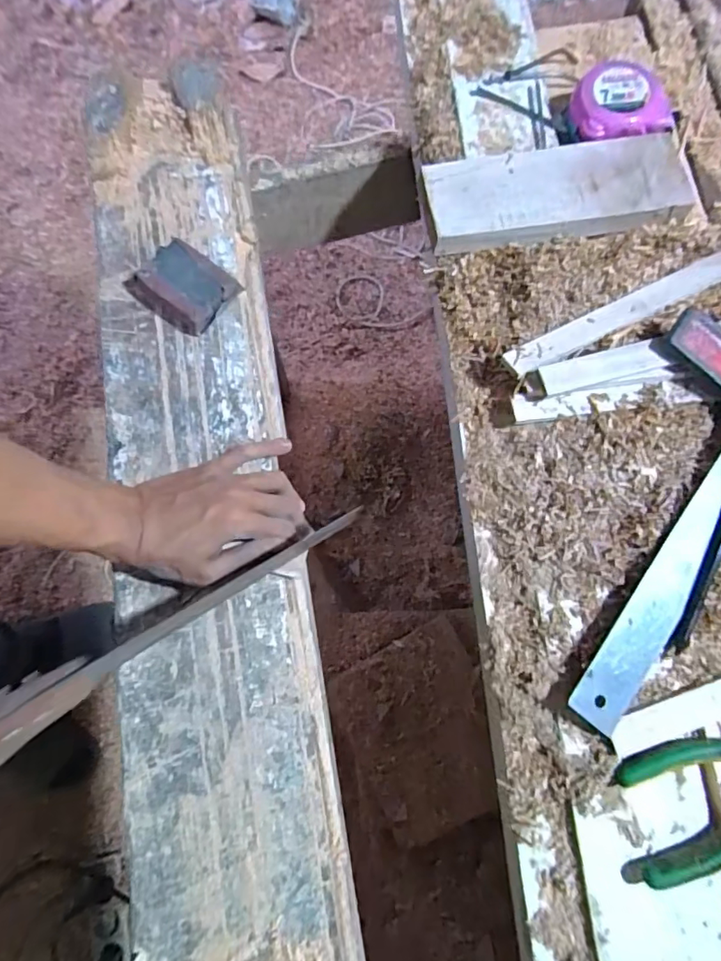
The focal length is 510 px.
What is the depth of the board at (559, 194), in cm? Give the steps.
Endpoints: (429, 211), (689, 177)
Actual size ≈ 23.0 cm
Size in the image = √((689 − 429)² + (211 − 177)²) = 262 px
Distance = focal length × actual size / size in the image = 510 × 23.0 / 262 = 44.8 cm
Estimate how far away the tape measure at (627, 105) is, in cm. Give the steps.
Endpoints: (566, 114), (674, 114)
Actual size ≈ 10.0 cm
Size in the image = 674 − 566 = 108 px
Distance = focal length × actual size / size in the image = 510 × 10.0 / 108 = 47.2 cm
